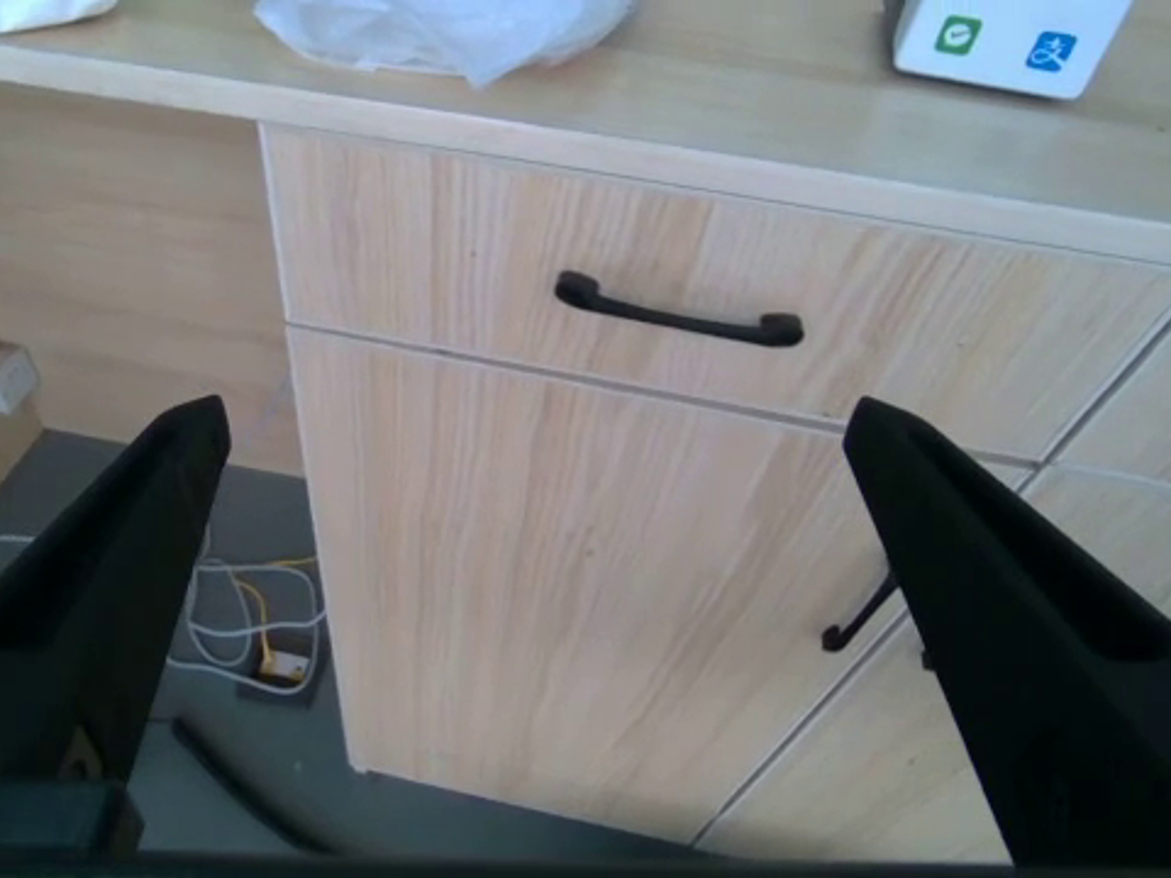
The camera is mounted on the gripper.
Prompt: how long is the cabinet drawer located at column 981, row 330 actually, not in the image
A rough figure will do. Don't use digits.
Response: Four hundred fourteen millimetres.

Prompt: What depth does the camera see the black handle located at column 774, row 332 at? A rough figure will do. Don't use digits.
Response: Three hundred eighty-seven millimetres.

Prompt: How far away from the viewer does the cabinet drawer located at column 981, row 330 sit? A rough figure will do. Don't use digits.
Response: Three hundred seventy-nine millimetres.

